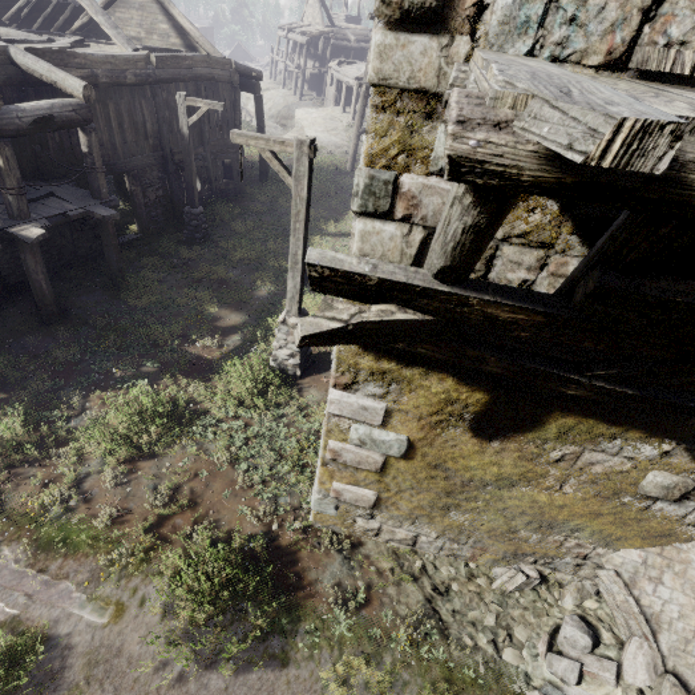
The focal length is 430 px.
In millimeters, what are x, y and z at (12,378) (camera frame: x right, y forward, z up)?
(-7601, 9165, -705)

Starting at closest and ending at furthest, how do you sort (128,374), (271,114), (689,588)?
1. (689,588)
2. (128,374)
3. (271,114)

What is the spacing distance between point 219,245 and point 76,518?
11.5 m

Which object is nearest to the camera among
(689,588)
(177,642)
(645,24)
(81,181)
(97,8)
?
(645,24)

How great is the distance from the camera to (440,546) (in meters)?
6.49

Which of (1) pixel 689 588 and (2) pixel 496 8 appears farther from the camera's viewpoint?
(1) pixel 689 588

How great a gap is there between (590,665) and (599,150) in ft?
21.2

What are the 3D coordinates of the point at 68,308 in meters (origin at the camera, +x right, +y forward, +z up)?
(-7.95, 11.68, 1.07)

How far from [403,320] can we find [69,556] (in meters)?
6.36

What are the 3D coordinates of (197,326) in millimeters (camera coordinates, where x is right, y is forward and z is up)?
(-4243, 11734, 572)

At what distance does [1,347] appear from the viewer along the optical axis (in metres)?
10.1

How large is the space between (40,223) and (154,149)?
279 inches

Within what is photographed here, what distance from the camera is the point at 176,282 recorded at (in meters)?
13.6

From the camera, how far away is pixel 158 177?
15917 millimetres

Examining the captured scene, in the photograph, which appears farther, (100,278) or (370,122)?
(100,278)

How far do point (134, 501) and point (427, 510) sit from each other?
4883mm

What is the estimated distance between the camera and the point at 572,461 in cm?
500

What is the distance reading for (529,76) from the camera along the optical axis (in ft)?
5.53

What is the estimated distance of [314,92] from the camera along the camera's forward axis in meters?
44.8

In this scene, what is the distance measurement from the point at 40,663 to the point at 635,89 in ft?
25.5

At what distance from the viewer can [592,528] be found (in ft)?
18.3

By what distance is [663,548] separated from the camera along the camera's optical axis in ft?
18.0
